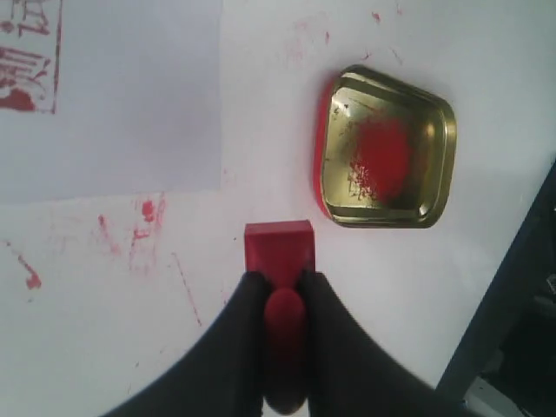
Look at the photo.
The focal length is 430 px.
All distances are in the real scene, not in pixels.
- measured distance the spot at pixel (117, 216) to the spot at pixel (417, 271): 216 mm
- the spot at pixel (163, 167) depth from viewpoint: 160 mm
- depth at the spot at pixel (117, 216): 150 mm
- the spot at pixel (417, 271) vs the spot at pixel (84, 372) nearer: the spot at pixel (84, 372)
